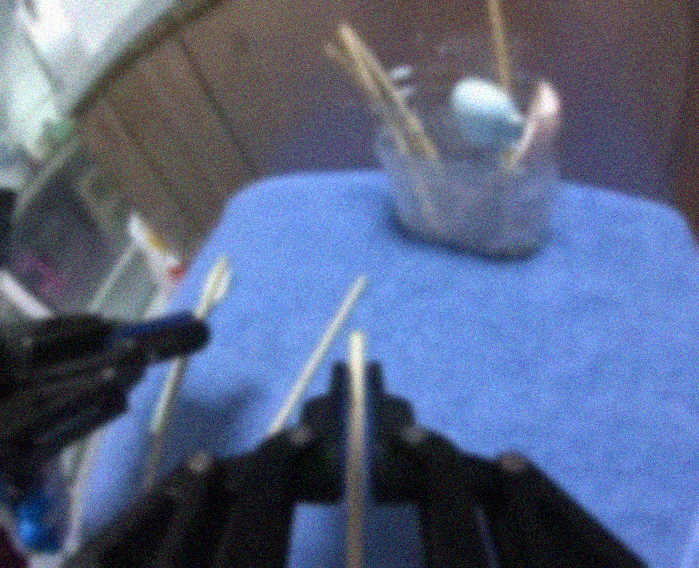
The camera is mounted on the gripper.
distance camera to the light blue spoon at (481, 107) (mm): 153
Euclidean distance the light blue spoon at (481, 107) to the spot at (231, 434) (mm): 294
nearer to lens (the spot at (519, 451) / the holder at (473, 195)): spot at (519, 451)
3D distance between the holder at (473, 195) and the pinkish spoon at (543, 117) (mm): 79
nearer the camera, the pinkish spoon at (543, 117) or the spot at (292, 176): pinkish spoon at (543, 117)
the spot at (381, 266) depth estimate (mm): 284
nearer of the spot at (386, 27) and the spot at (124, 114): spot at (386, 27)
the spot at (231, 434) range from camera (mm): 228
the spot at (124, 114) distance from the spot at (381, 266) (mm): 562
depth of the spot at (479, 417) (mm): 185
